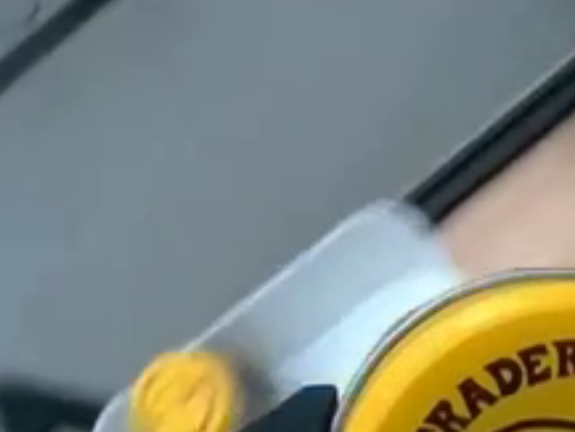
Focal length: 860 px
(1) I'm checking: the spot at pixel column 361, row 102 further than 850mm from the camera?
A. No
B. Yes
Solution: B
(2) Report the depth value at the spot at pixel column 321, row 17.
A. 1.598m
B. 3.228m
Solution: A
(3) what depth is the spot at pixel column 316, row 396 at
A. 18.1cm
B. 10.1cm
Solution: B
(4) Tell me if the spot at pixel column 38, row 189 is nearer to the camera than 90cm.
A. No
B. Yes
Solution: A
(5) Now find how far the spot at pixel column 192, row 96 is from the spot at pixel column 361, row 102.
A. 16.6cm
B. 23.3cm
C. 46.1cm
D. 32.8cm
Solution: D
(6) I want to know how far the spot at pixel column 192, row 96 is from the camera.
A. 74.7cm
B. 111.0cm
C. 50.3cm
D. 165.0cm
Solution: D
